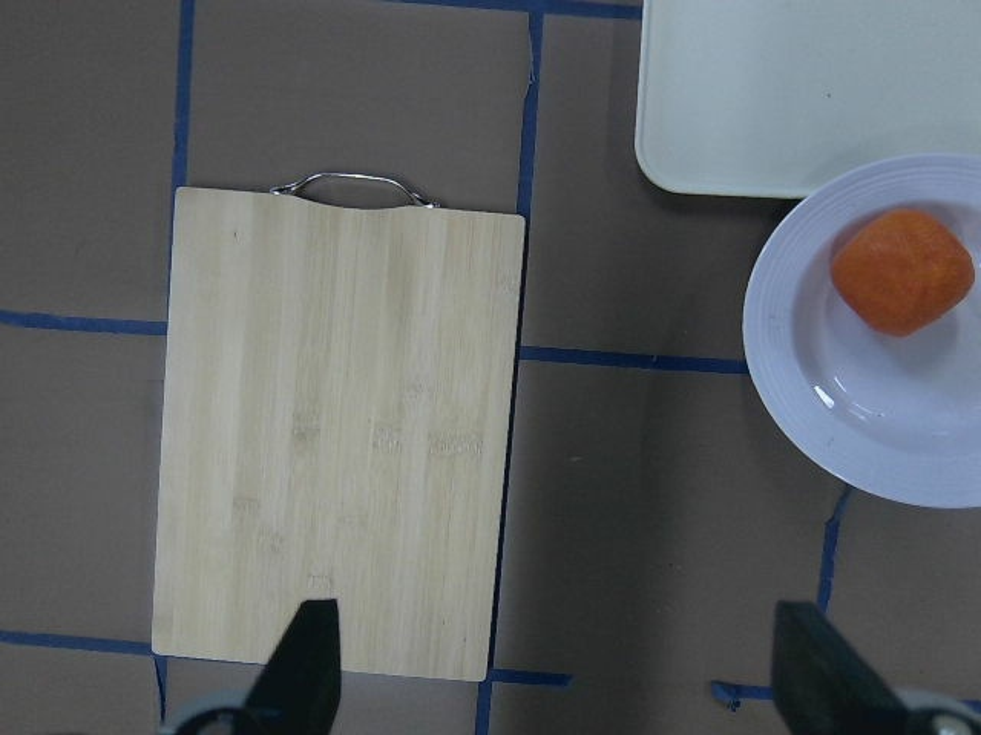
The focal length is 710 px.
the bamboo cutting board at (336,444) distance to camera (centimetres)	50.3
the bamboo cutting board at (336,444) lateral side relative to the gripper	left
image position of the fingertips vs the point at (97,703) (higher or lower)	higher
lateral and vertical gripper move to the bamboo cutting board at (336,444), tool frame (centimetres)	left 12.7, down 3.4
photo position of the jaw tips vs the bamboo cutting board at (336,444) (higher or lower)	lower
